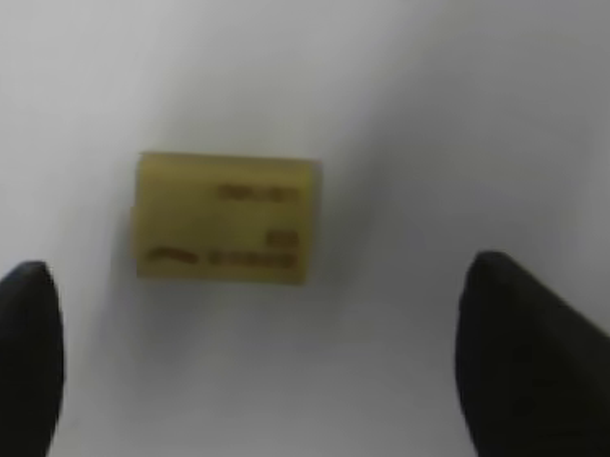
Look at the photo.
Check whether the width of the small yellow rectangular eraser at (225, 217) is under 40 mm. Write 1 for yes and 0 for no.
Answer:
1
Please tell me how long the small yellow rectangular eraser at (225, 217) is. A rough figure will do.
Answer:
3 cm
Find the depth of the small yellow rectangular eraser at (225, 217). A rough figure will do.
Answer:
14 cm
